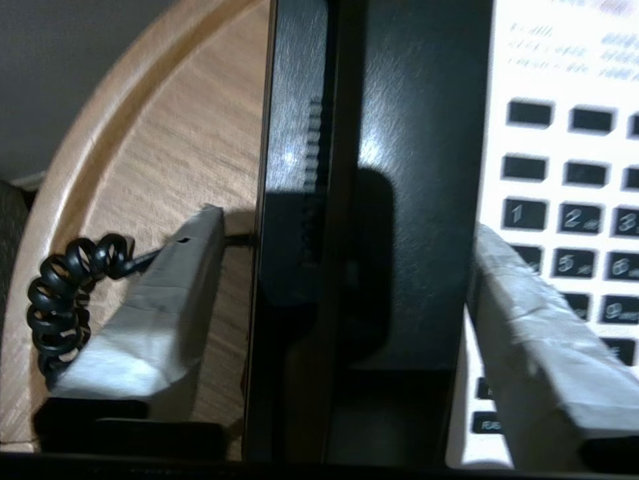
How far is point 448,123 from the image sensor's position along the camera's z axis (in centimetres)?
8.6

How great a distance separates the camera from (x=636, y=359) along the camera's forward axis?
0.516 ft

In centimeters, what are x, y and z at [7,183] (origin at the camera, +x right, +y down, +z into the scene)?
(-42.9, -7.8, 57.8)

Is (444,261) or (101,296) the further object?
(101,296)

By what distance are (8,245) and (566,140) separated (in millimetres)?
582

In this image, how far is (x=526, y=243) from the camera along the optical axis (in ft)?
0.49

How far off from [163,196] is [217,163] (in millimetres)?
26

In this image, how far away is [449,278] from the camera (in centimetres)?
8.7

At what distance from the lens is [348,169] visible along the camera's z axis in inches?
3.33

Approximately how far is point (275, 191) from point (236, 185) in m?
0.05

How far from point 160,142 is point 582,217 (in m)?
0.16

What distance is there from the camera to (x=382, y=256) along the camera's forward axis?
0.09 metres

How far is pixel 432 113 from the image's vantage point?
0.09m

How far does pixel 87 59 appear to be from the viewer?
15.12 inches

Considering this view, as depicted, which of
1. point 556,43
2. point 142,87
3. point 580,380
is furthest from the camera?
point 142,87

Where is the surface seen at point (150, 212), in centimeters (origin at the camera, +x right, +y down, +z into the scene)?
(-6.7, -1.1, 17.0)

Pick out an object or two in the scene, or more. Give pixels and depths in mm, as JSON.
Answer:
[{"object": "phone handset", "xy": [363, 199], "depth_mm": 84}, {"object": "keys", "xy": [596, 219], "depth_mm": 152}]

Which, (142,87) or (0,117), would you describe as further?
(0,117)
